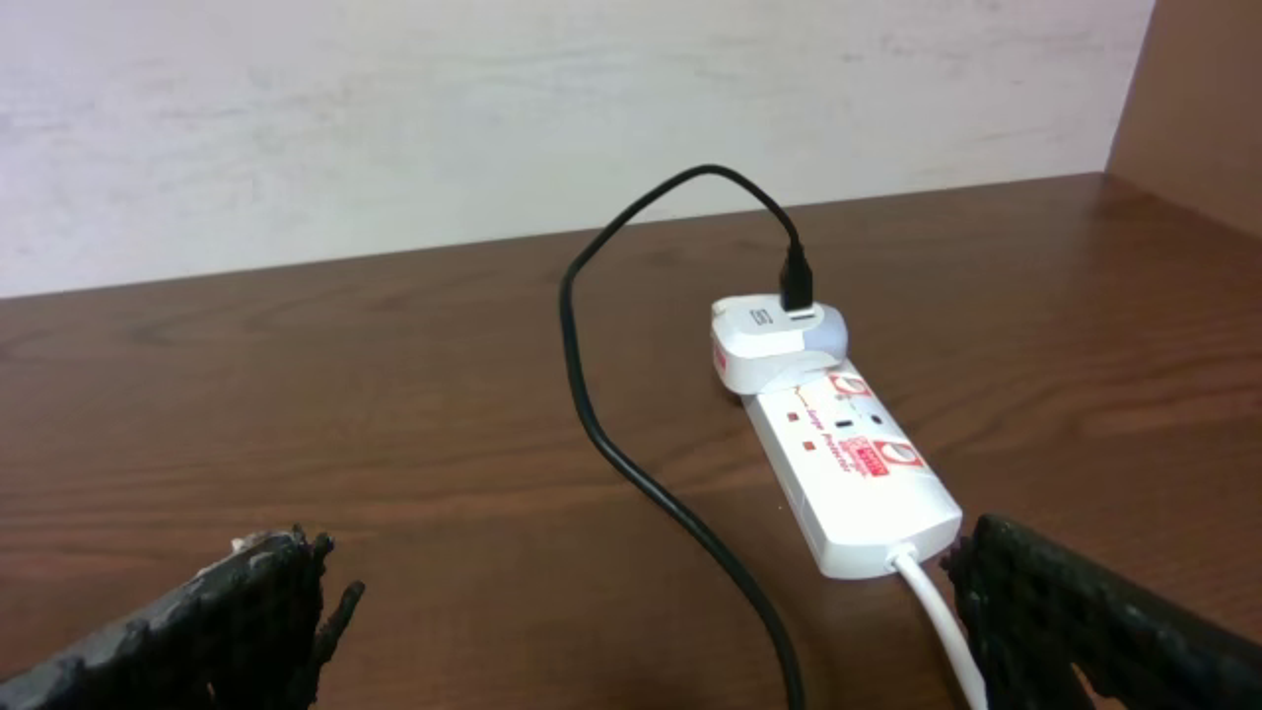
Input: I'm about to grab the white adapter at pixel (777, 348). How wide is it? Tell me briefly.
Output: The breadth of the white adapter at pixel (777, 348) is about 2.7 inches.
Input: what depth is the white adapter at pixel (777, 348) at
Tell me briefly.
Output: The white adapter at pixel (777, 348) appears at a camera distance of 12.9 inches.
